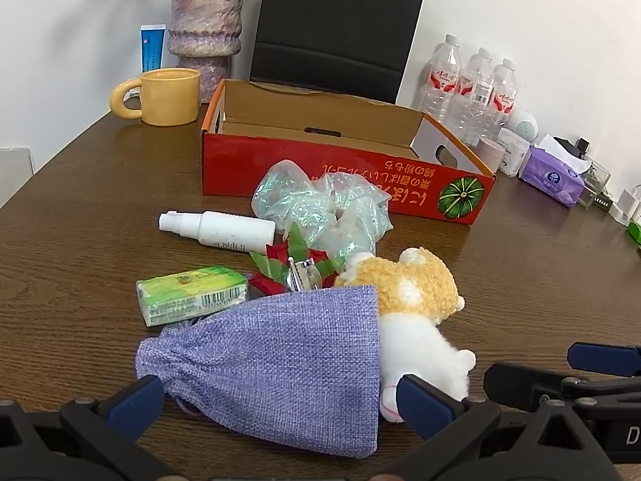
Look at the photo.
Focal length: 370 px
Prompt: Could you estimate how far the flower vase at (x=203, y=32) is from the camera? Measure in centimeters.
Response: 49.0 cm.

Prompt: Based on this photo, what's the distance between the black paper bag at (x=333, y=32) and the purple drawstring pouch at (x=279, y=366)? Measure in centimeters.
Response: About 54.5 cm apart.

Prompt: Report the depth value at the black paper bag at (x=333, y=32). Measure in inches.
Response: 19.1 in or so.

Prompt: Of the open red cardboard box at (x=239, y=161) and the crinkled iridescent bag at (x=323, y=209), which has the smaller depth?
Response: The crinkled iridescent bag.

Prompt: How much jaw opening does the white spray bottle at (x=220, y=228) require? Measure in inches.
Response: Something like 1.1 in.

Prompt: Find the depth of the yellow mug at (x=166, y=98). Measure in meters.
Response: Its depth is about 0.470 m.

